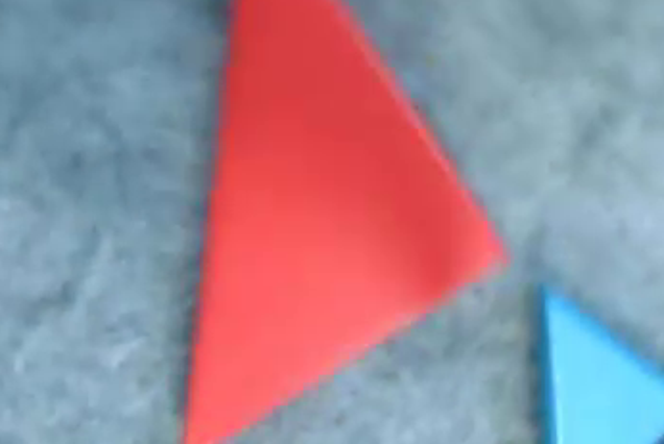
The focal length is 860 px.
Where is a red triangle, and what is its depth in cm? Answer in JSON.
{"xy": [346, 227], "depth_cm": 14.3}
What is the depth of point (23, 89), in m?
0.14
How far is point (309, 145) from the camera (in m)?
0.14
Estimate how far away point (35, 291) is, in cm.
15.5
